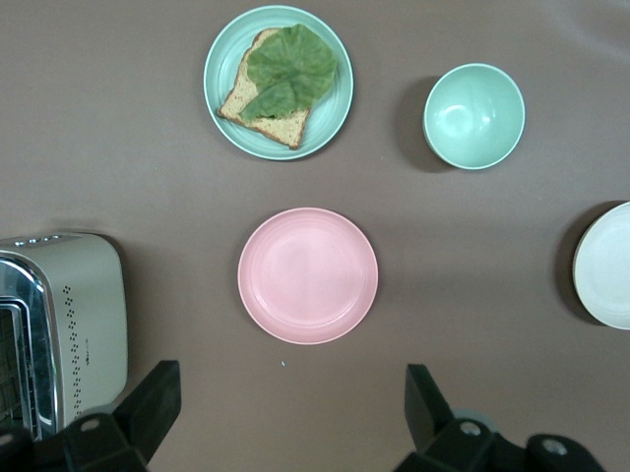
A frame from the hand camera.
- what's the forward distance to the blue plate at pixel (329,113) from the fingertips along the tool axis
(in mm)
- 385 millimeters
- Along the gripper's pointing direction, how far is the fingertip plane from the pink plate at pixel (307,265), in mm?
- 398 millimeters
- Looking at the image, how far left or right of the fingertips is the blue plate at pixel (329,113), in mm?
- right: 25 millimeters
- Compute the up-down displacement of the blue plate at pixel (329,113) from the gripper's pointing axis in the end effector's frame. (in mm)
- up: 206 millimeters
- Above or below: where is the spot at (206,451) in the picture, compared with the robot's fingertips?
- below
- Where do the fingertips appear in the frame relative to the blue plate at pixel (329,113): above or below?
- below
